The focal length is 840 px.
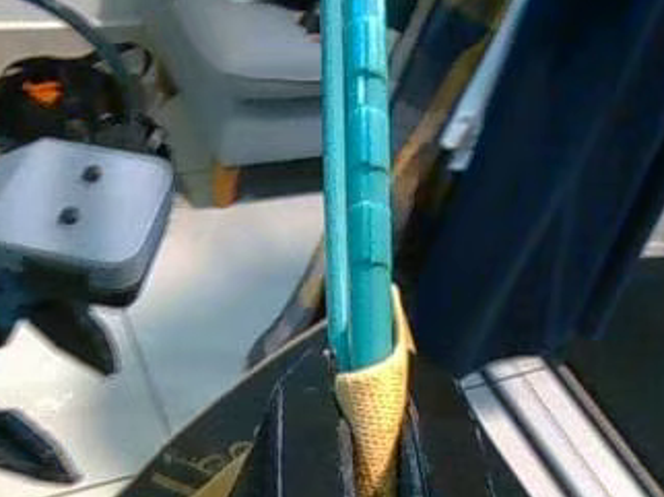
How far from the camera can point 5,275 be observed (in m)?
0.255

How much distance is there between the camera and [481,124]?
56.2cm

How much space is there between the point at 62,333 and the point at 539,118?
1.219ft

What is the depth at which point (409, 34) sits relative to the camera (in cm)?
51.3

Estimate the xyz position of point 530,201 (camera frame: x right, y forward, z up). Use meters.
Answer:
(0.139, 0.595, 0.034)

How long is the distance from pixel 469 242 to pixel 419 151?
3.17 inches

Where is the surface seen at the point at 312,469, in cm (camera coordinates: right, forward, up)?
(-0.2, 7.4, -2.0)

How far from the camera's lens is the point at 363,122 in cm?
8.3

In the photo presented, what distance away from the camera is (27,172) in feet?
0.830

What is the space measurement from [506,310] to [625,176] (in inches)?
5.29

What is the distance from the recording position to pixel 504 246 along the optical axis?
2.005ft

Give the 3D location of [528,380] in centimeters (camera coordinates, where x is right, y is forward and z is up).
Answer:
(29.2, 126.1, -19.6)

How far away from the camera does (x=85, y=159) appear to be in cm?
25.4

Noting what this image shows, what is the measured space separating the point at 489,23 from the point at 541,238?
17.7 cm

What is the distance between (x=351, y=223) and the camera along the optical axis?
0.277 ft

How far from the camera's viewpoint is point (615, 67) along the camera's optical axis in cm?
53.6
